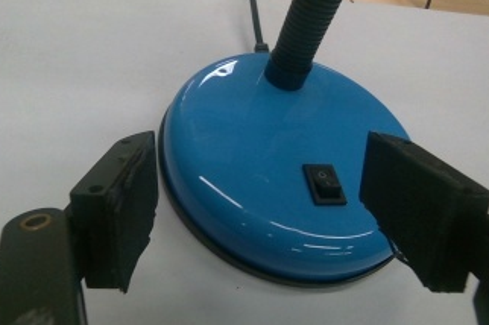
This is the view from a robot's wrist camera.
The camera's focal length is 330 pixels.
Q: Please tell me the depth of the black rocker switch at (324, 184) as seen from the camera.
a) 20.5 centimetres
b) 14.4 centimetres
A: b) 14.4 centimetres
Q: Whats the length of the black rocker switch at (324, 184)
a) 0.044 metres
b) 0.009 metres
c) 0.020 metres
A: c) 0.020 metres
